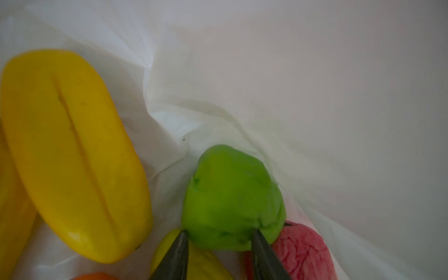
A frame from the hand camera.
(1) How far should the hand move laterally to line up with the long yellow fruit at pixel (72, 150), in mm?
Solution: The off-center distance of the long yellow fruit at pixel (72, 150) from the gripper centerline is 78 mm to the left.
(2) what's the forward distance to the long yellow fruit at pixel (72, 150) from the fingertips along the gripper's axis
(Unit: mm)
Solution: The axial distance from the jaws to the long yellow fruit at pixel (72, 150) is 15 mm.
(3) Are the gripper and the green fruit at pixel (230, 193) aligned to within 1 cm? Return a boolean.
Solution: False
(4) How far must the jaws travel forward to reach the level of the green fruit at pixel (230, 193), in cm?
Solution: The gripper's remaining advance to be level with the green fruit at pixel (230, 193) is 1.1 cm.
